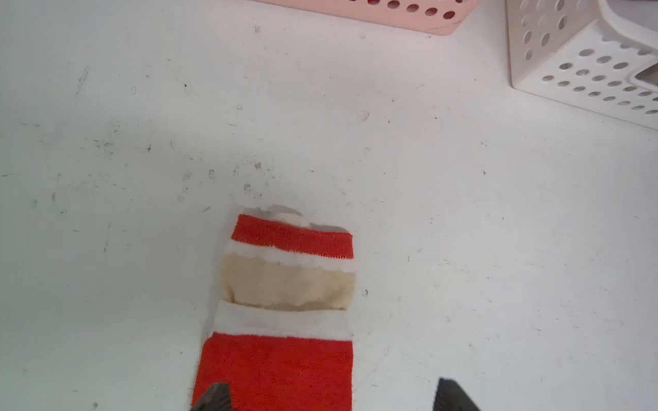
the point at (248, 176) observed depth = 21 cm
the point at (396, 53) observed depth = 26 cm
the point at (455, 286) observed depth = 22 cm
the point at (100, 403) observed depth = 17 cm
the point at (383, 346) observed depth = 21 cm
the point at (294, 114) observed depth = 23 cm
